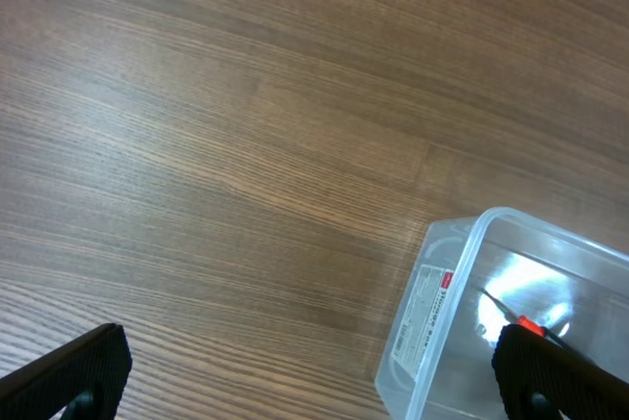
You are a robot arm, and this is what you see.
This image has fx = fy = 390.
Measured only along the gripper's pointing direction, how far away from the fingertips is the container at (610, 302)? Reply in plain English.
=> Around 9.1 in forward.
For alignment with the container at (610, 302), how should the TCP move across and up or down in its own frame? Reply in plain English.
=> Move the gripper 11.5 in to the right and 7.1 in down.
